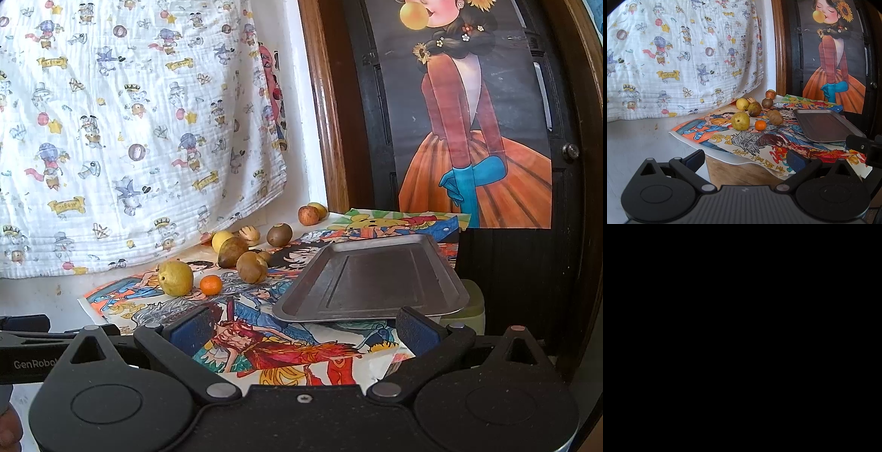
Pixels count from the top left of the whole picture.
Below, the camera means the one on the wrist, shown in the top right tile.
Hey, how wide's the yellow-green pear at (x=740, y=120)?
Roughly 5.1 cm
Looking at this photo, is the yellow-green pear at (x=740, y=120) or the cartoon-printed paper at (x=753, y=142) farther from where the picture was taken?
The yellow-green pear
